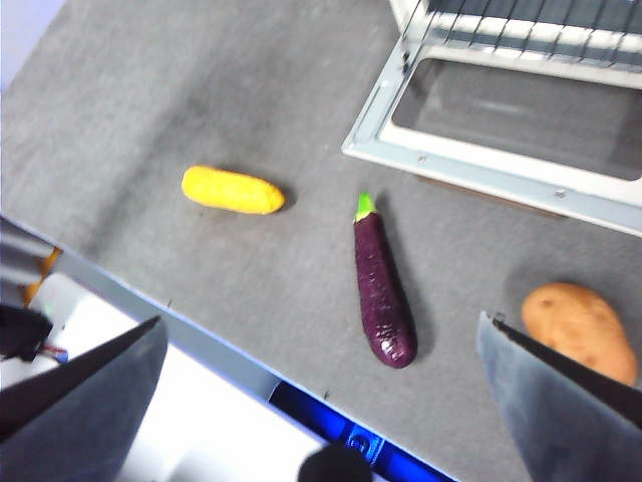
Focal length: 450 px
[INFO] the eggplant @ (386, 318) horizontal offset from tool tip: right: 5.1 centimetres
[INFO] sideways move to the brown potato @ (567, 316): right: 17.3 centimetres
[INFO] the eggplant @ (386, 318) distance along gripper axis: 22.4 centimetres
[INFO] the brown potato @ (567, 316) depth along approach from the jaw tips: 17.1 centimetres
